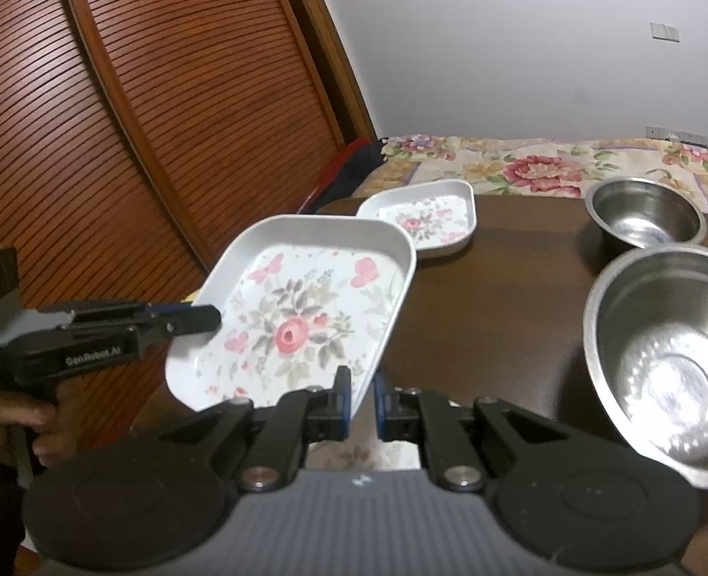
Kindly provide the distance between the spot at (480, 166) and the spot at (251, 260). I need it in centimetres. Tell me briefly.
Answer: Between the spot at (480, 166) and the spot at (251, 260), the distance is 105.0 centimeters.
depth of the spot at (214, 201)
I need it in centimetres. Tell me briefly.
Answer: The camera sees the spot at (214, 201) at a depth of 86.5 centimeters.
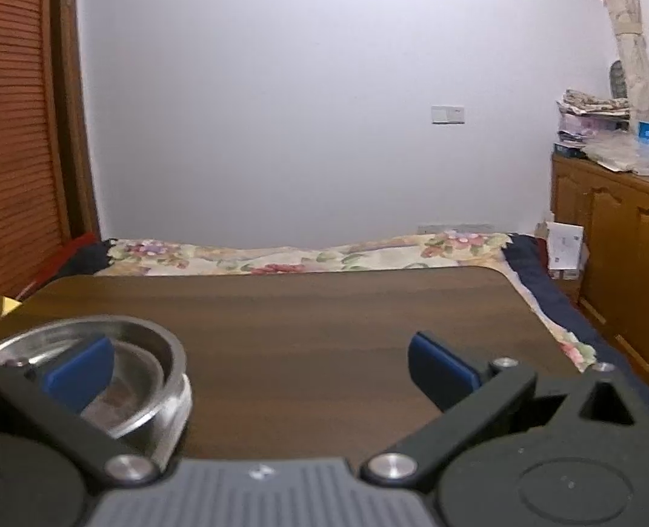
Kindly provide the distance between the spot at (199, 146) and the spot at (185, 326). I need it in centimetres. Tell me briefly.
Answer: Between the spot at (199, 146) and the spot at (185, 326), the distance is 193.7 centimeters.
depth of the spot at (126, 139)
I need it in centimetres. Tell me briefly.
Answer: The camera sees the spot at (126, 139) at a depth of 223.4 centimeters.
